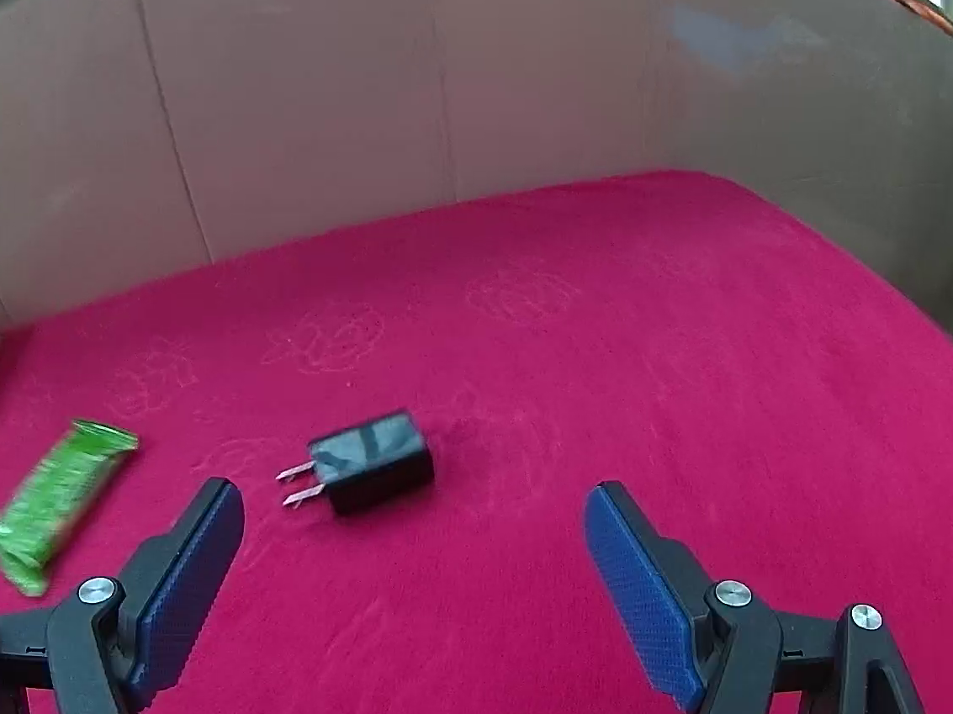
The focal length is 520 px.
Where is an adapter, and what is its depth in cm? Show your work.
Location: (371, 461)
Edge pixels: (341, 430), (368, 509)
Size in the image = √((368 − 341)² + (509 − 430)²) = 83 px
True size ≈ 3.2 cm
Distance = focal length × true size ÷ size in the image = 520 × 3.2 ÷ 83 = 20.0 cm
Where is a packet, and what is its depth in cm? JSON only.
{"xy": [59, 505], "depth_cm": 19.3}
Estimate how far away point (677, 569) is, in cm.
7.7
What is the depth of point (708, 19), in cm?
32.4
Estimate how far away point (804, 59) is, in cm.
35.8
